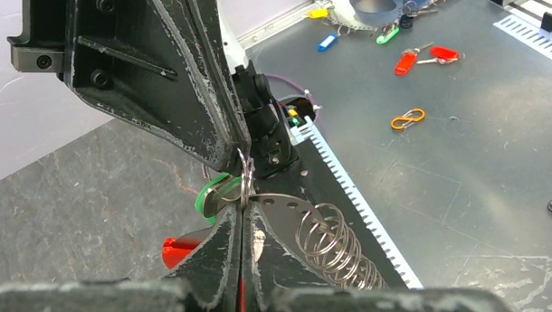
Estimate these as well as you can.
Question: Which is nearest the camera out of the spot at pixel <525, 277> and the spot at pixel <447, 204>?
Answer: The spot at pixel <525, 277> is in front.

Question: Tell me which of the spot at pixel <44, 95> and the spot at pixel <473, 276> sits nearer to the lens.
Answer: The spot at pixel <473, 276> is closer.

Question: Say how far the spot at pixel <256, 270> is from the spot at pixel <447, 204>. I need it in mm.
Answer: Best guess: 467 mm.

